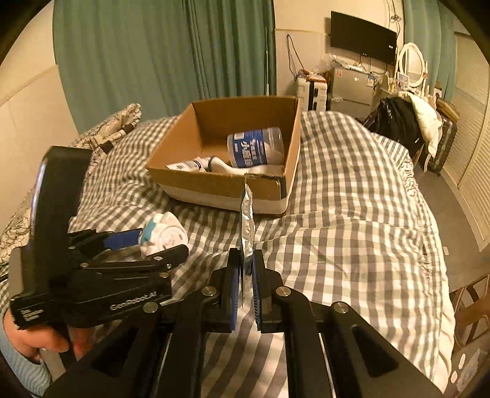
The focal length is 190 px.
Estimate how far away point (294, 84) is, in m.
1.68
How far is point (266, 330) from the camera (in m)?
0.06
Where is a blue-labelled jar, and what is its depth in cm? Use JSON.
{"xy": [256, 147], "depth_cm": 28.5}
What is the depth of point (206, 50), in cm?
155.6
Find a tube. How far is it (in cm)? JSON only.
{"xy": [190, 164], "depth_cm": 31.0}
